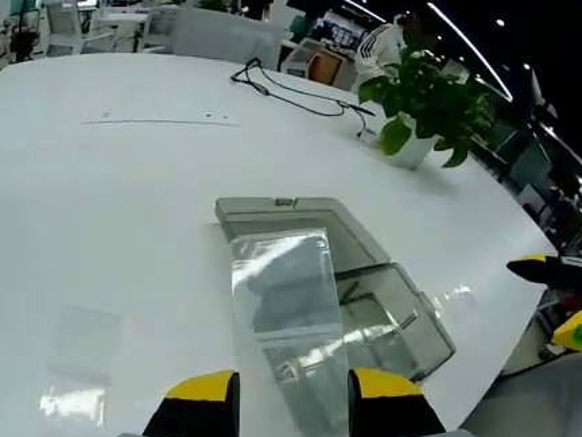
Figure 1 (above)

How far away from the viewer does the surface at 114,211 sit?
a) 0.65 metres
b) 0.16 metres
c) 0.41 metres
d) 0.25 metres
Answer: d
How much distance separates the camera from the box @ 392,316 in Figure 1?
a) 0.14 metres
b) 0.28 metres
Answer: b
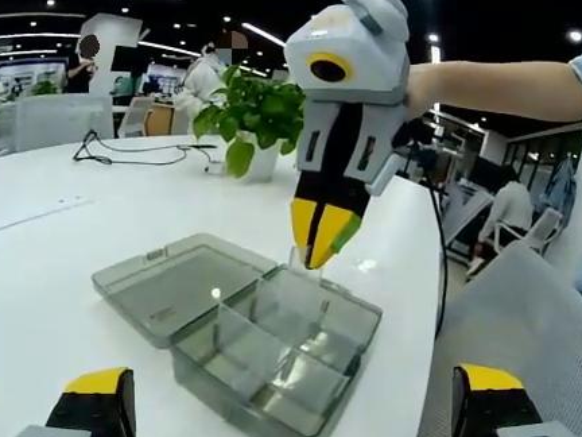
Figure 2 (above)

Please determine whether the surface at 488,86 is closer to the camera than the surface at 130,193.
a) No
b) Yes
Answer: b
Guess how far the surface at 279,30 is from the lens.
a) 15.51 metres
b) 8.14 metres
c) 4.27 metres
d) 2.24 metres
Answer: c
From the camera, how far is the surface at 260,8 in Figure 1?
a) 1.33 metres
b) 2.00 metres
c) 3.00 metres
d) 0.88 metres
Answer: c
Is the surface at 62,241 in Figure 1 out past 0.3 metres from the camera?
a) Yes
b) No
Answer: b
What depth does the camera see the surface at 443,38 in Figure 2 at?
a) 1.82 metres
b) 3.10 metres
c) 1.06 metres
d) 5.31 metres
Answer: b
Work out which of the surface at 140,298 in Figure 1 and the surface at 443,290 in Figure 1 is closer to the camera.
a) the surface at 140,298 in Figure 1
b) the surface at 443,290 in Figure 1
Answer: a
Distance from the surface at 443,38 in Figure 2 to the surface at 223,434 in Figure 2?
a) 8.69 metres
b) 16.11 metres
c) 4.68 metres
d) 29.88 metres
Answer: c
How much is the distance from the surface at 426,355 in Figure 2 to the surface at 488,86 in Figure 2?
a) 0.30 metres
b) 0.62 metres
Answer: a
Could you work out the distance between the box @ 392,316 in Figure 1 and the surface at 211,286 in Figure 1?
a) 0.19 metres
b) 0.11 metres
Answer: a
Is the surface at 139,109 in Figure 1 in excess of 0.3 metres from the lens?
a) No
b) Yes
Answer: b
